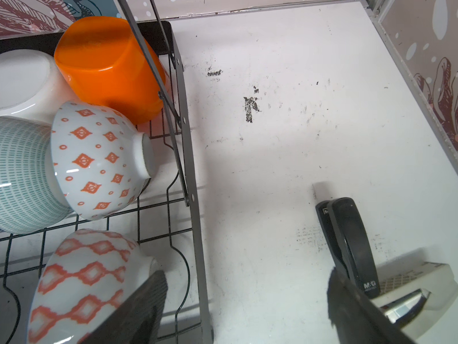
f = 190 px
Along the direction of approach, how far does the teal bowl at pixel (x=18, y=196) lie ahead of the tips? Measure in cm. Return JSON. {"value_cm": 7.9}
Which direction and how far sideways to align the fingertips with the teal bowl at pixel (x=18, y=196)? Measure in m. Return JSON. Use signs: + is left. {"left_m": 0.195}
